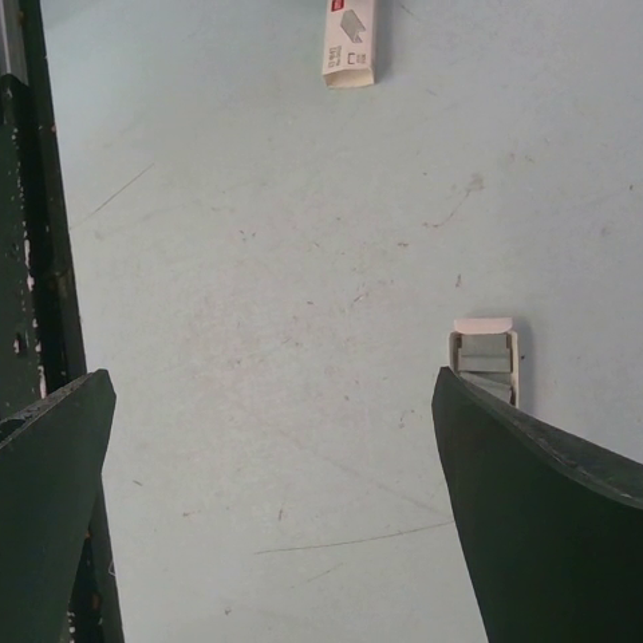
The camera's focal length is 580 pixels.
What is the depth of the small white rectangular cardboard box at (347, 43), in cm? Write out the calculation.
Real size ≈ 2.9 cm
Opposite edges: (325, 43), (373, 44)
Size in pixels = √((373 - 325)² + (44 - 43)²) = 48 px
Depth = focal length × real size / size in pixels = 580 × 2.9 / 48 = 35.0 cm
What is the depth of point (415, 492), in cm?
30.6
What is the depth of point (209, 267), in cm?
36.8
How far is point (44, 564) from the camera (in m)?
0.105
